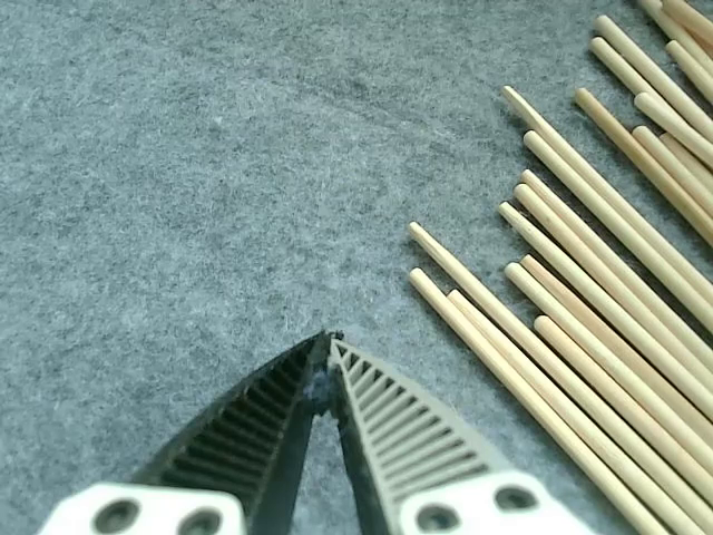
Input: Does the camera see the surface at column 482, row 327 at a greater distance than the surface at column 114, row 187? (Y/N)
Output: N
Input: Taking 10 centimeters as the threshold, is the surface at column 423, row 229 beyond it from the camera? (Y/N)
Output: Y
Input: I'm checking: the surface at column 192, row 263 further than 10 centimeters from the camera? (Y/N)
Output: Y
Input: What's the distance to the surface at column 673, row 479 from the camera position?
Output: The depth is 14.0 centimeters.
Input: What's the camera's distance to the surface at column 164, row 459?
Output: Roughly 8.3 centimeters.
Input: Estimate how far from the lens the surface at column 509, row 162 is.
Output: The camera is 18.5 centimeters from the surface at column 509, row 162.
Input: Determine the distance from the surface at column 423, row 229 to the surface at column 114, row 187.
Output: Somewhere around 11.9 centimeters.
